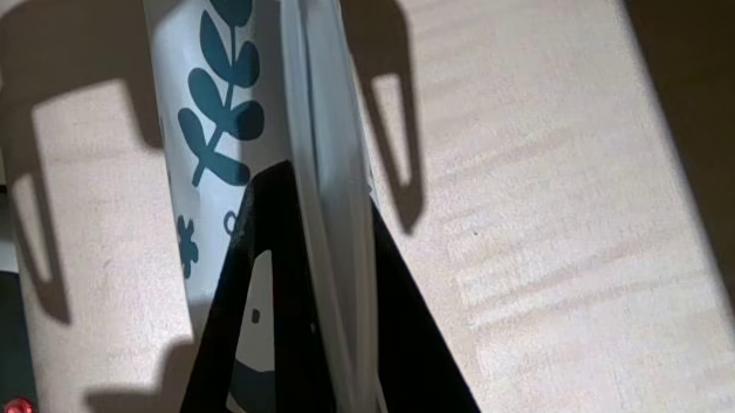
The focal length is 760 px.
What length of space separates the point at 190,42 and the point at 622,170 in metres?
0.159

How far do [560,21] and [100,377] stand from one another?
0.602 feet

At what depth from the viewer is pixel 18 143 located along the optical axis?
0.227m

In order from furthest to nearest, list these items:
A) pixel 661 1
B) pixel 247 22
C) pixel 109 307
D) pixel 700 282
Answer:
pixel 661 1 → pixel 700 282 → pixel 109 307 → pixel 247 22

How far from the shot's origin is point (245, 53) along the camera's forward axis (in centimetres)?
12.7

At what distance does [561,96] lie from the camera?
25.3 centimetres

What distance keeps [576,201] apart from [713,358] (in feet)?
0.195

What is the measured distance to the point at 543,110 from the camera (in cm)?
25.1

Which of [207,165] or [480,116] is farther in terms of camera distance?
[480,116]

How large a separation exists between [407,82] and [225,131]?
0.398ft

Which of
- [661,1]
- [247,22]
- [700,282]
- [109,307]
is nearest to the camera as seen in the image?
[247,22]

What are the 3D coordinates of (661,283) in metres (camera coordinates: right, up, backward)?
(0.086, -0.023, -0.243)

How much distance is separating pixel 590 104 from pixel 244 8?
0.157m

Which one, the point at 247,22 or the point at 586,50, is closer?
the point at 247,22

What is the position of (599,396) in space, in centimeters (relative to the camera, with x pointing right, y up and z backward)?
(6.6, -5.5, -23.1)

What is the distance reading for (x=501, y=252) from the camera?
237 mm

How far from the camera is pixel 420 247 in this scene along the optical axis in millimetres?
233

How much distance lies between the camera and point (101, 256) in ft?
0.709

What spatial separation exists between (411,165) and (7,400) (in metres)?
0.577

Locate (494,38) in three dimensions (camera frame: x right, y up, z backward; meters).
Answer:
(0.040, 0.054, -0.254)

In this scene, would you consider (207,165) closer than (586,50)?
Yes

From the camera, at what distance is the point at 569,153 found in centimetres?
24.8

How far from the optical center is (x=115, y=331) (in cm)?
21.2
